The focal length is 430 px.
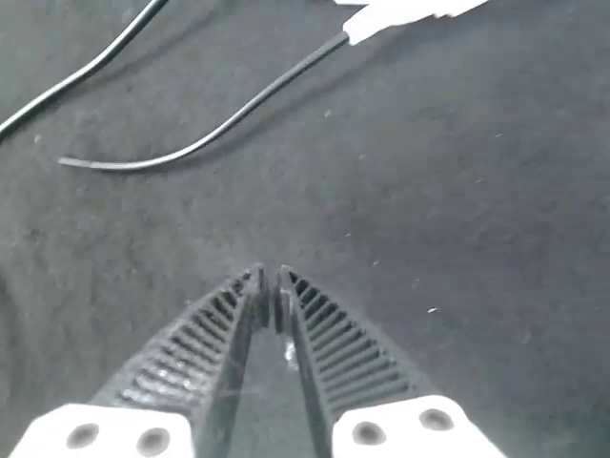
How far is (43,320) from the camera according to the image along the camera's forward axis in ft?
0.580

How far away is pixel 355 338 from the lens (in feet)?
0.326

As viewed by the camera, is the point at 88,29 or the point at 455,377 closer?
the point at 455,377

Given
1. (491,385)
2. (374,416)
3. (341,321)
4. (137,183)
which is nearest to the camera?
(374,416)

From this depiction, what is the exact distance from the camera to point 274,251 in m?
0.165

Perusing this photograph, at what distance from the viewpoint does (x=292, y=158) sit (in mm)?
167

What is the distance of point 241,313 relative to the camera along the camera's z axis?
0.109m

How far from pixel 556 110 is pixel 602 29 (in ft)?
0.112

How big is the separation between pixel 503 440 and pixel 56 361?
0.557 ft

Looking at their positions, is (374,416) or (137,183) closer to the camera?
(374,416)

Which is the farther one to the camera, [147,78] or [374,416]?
[147,78]

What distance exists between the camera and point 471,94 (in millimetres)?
159

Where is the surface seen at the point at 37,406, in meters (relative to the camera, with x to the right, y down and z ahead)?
(-0.105, 0.074, 0.174)

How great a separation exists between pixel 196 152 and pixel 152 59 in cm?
4.4

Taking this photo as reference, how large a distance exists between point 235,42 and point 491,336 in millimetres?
146

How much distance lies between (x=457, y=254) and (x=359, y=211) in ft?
0.124

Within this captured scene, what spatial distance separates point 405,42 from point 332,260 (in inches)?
3.40

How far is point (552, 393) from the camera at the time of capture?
5.75 inches

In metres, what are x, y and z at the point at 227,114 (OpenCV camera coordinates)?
(-0.029, -0.043, 0.172)

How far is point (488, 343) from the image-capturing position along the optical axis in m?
0.150

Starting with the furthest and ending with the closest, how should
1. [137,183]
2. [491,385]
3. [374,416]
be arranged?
[137,183]
[491,385]
[374,416]

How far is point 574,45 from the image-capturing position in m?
0.154

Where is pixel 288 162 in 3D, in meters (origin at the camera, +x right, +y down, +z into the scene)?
(-0.005, -0.023, 0.167)
